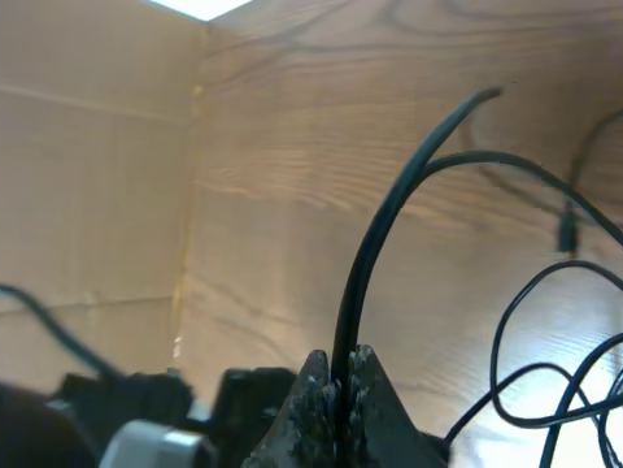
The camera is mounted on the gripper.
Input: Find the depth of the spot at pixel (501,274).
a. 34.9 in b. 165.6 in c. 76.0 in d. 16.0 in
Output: d.
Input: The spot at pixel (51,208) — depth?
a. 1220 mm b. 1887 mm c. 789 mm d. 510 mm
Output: c.
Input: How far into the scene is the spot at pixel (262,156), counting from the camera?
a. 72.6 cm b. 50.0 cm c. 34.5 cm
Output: a.
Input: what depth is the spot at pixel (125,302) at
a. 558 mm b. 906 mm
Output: b.
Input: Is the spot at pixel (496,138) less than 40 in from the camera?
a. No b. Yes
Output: b.
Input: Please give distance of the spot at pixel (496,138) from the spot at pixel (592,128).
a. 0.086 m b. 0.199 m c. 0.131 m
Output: a.
